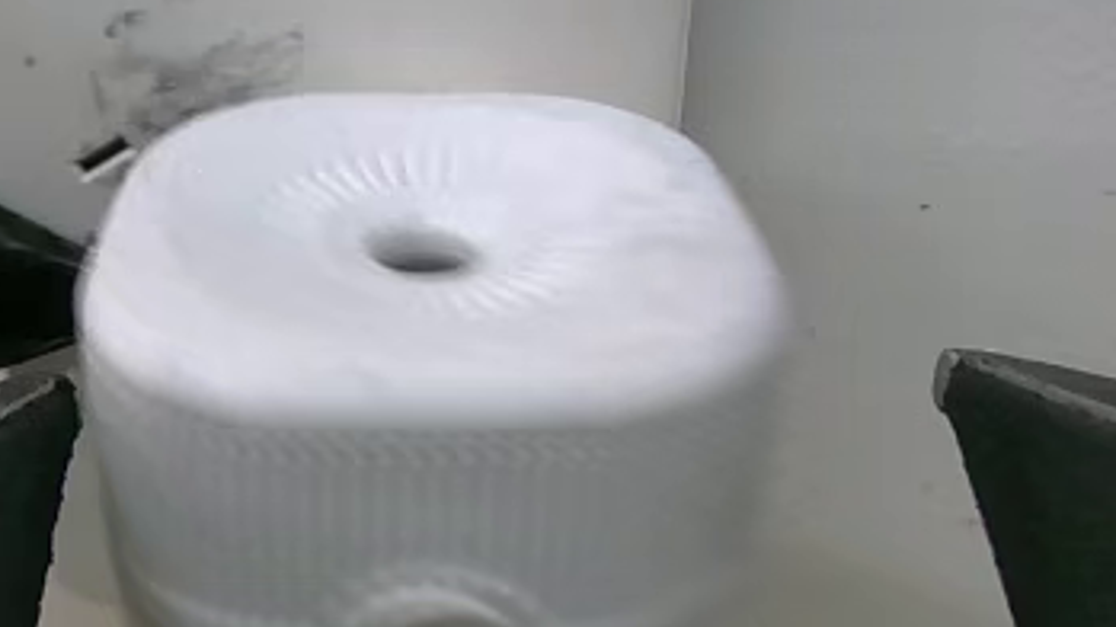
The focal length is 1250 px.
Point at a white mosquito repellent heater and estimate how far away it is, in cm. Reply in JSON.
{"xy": [433, 337], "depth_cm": 8.9}
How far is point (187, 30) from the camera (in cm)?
13.5
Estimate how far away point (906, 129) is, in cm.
17.3
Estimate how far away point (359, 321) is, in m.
0.09
